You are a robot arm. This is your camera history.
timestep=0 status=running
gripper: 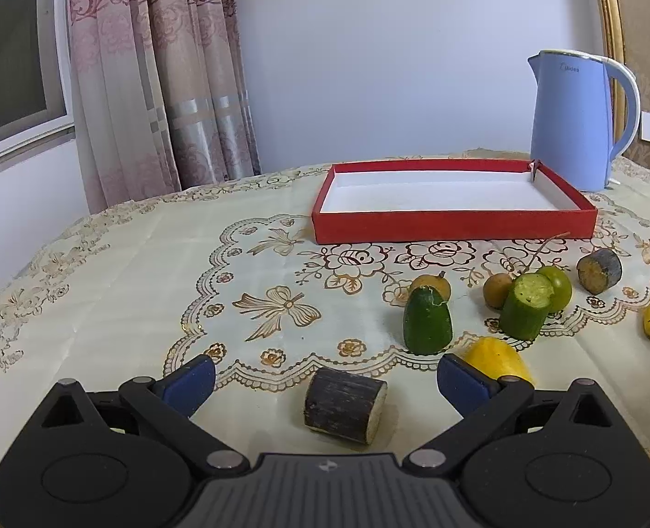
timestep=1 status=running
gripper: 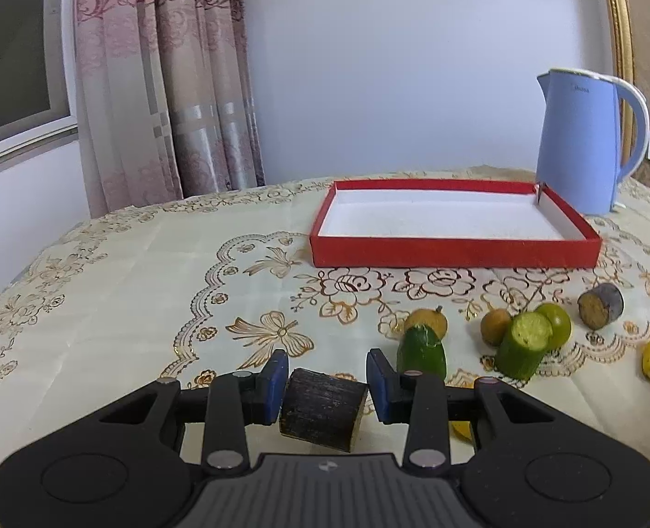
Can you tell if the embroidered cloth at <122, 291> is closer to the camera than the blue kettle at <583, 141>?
Yes.

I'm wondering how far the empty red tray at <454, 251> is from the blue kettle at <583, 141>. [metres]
0.335 m.

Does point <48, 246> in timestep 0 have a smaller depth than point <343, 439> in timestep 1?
No.

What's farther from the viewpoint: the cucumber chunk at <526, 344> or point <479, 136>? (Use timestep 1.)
Point <479, 136>.

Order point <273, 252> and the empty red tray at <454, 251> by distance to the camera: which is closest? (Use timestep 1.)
The empty red tray at <454, 251>.

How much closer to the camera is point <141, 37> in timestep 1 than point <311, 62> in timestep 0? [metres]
0.444 m.

